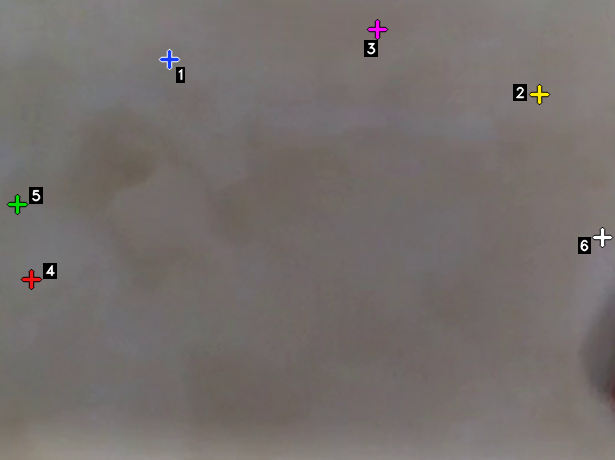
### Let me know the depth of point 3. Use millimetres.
157 mm

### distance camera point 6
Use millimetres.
155 mm

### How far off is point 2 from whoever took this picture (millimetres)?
156 mm

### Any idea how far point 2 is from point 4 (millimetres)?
91 mm

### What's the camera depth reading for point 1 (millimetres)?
156 mm

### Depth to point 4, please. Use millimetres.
154 mm

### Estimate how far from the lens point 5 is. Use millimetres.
154 mm

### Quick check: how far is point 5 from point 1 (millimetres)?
35 mm

